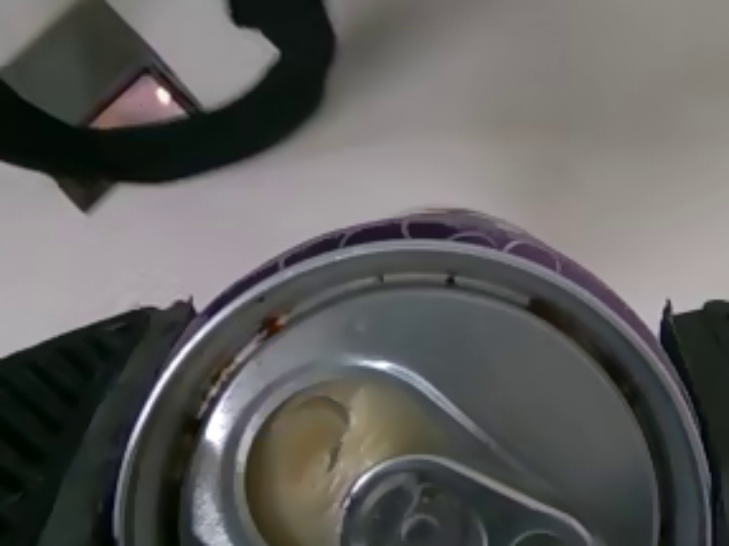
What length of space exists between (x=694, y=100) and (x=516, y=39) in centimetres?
6.8

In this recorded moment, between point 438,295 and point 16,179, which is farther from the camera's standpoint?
point 16,179

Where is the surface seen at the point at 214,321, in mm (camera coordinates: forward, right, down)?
(95, -13, 4)

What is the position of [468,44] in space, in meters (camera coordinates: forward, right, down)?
(0.363, 0.038, -0.084)

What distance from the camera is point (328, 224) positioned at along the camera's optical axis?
36.1 centimetres

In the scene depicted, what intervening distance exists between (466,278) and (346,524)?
2.5 centimetres

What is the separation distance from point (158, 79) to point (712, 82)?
204 mm

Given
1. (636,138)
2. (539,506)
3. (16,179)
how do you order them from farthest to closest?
(16,179) → (636,138) → (539,506)

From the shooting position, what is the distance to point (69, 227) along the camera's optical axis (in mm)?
381

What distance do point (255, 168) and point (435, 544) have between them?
0.292 m

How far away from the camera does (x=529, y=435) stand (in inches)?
3.61

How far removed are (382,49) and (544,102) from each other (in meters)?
0.064

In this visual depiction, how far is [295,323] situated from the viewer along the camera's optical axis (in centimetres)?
9.5

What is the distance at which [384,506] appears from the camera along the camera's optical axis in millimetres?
90

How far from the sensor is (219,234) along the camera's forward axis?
36.9 cm

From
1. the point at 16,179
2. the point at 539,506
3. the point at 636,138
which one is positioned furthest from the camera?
the point at 16,179

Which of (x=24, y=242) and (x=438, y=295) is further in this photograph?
(x=24, y=242)

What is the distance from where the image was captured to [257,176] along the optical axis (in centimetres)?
37.1

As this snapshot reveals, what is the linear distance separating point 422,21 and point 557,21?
5.0 cm

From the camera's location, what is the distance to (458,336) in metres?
0.093

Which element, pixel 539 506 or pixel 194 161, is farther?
pixel 194 161

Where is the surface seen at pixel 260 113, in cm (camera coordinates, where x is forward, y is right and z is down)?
(37.5, -3.7, -5.9)

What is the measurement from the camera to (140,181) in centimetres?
37.7
